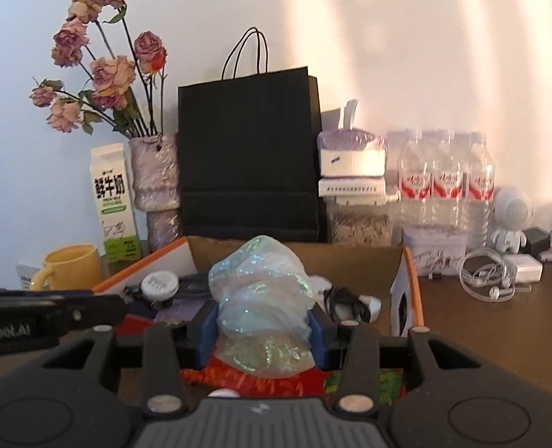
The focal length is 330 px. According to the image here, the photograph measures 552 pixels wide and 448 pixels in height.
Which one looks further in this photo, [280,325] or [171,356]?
[280,325]

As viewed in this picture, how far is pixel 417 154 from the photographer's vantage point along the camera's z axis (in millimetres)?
540

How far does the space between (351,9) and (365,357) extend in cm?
64.2

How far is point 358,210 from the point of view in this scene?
0.51 meters

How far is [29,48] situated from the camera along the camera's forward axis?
763 mm

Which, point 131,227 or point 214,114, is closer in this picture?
point 214,114

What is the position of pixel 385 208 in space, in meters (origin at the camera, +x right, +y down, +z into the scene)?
(0.171, -0.025, 0.493)

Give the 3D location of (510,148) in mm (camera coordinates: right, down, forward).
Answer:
(457, -148, 501)

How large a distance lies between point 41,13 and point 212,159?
92.9 centimetres

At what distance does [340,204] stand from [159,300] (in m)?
0.31

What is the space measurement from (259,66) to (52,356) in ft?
2.09

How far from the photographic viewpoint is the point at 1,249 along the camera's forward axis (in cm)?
106.3

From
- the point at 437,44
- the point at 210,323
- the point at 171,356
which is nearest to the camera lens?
the point at 171,356

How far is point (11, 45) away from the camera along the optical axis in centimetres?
78.6

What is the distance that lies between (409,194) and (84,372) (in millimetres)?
555

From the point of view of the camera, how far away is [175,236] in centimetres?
63.7

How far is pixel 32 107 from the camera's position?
0.81m

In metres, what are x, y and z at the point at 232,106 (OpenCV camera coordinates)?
(-0.073, -0.201, 0.528)

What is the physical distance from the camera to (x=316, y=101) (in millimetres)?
528

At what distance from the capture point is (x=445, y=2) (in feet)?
1.51

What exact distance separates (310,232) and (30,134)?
0.98 metres

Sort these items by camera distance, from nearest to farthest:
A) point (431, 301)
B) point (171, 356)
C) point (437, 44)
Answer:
1. point (171, 356)
2. point (431, 301)
3. point (437, 44)

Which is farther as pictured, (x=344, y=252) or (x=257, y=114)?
(x=257, y=114)
